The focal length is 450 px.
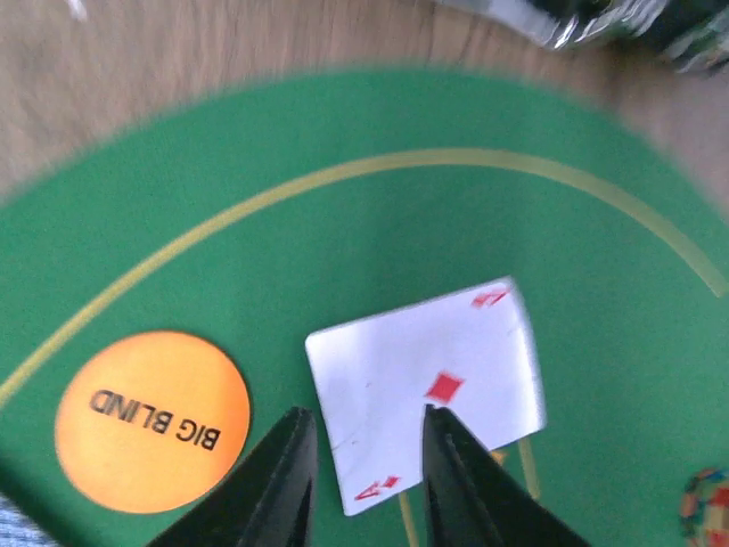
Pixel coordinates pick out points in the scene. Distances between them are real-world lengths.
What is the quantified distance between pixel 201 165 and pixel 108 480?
9.1 cm

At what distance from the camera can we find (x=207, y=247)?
0.133 m

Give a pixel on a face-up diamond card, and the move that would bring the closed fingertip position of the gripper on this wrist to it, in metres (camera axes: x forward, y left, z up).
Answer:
[427,382], offset (0.060, -0.021, -0.004)

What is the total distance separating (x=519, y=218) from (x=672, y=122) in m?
0.118

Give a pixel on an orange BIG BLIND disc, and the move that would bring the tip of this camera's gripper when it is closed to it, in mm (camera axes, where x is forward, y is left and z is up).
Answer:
[154,419], offset (26, 59, -6)

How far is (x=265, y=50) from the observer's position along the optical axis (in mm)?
145

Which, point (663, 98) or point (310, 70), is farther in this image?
point (663, 98)

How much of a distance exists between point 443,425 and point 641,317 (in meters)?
0.166

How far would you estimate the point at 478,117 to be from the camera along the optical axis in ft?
0.574

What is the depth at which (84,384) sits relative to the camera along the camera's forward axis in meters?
0.116

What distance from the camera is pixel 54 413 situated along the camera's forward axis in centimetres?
11.5

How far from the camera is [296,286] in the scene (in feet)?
0.468

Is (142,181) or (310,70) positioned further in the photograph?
(310,70)

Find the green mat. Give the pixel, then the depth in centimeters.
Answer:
[457,171], 16.9 centimeters

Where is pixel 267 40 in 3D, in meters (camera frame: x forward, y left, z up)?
(0.146, 0.031, 0.077)

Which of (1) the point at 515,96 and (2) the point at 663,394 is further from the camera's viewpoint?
(2) the point at 663,394

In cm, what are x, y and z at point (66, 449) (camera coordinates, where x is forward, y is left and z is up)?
(11.3, 7.6, -4.5)

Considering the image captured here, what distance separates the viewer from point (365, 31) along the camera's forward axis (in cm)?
16.0

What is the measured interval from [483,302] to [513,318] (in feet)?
0.049

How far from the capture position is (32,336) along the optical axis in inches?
4.50
